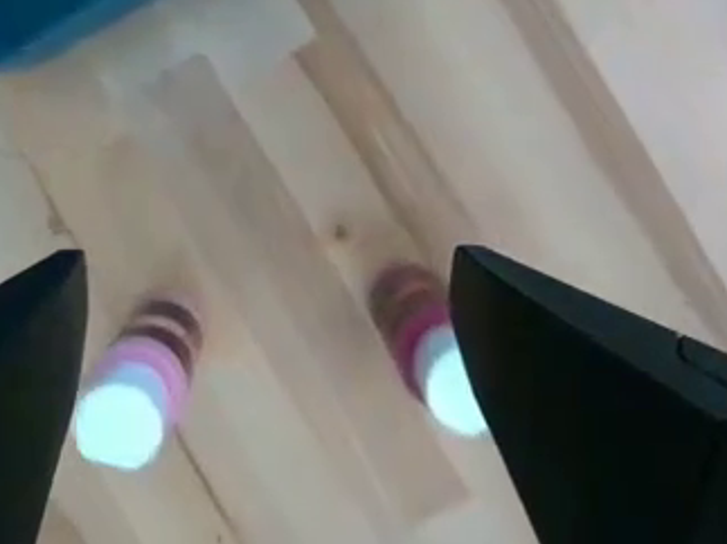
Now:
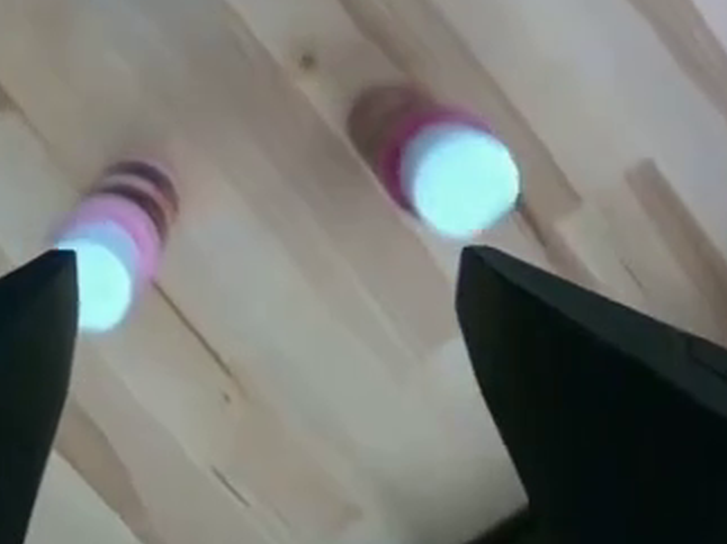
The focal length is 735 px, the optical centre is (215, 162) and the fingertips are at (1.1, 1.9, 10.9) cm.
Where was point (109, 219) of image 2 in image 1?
[144, 360]
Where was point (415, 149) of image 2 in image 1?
[431, 342]
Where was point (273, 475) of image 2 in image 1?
out of view
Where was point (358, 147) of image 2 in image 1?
[377, 321]
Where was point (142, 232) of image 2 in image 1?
[173, 377]
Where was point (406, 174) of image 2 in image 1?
[420, 362]
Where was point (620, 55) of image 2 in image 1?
[623, 268]
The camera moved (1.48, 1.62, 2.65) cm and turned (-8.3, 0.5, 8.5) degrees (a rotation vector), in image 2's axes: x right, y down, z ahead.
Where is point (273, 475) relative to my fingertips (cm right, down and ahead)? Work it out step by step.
In image 1: out of view, so can't triangulate
Depth ≈ 31.3 cm
Right of the camera = (x − centre x) × depth ÷ focal length = (273 − 215) × 31.3 ÷ 735 = 2.5 cm
Down from the camera = (y − centre y) × depth ÷ focal length = (475 − 162) × 31.3 ÷ 735 = 13.3 cm
From the fingertips = (right, down, depth) − fingertips = (2.5, 13.3, 31.3) − (1.1, 1.9, 10.9) = (1.4, 11.4, 20.4) cm
Would the fingertips close on that exact spot? no
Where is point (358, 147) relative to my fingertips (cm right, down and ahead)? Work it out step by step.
In image 1: (377, 321)
Lens distortion: small
Corrected for the turn = (377, 321) rotated by (8.3, -0.5, -8.5) degrees = (381, 188)
Disparity in y = 188 − 147 = 41 px
Pixels from centre = 188 − 162 = 26 px
Depth = (focal length × move down − pixels from centre × move ahead) ÷ disparity = (735 × 1.62 − 26 × 2.65) ÷ 41 = (1190.7 − 68.9) ÷ 41 = 1121.8 ÷ 41 = 27.4 cm
Right of the camera = (x − centre x) × depth ÷ focal length = (358 − 215) × 27.4 ÷ 735 = 5.3 cm
Down from the camera = (y − centre y) × depth ÷ focal length = (147 − 162) × 27.4 ÷ 735 = -0.6 cm
From the fingertips = (right, down, depth) − fingertips = (5.3, -0.6, 27.4) − (1.1, 1.9, 10.9) = (4.2, -2.5, 16.5) cm
Would the fingertips close on that exact spot? no
